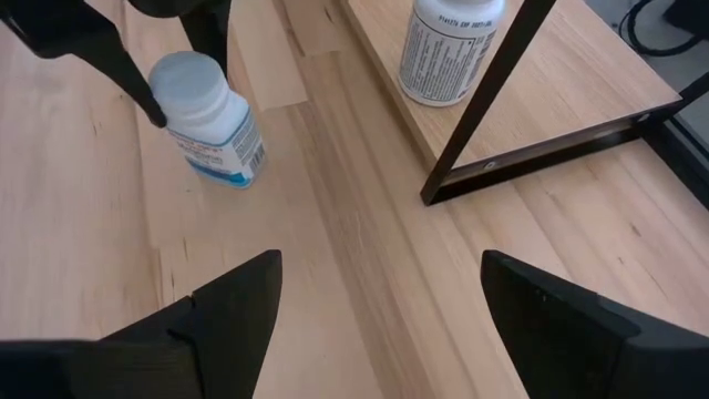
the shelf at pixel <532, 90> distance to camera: 25.3 centimetres
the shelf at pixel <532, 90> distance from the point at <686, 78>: 177.7 centimetres
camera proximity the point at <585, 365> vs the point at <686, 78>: the point at <585, 365>
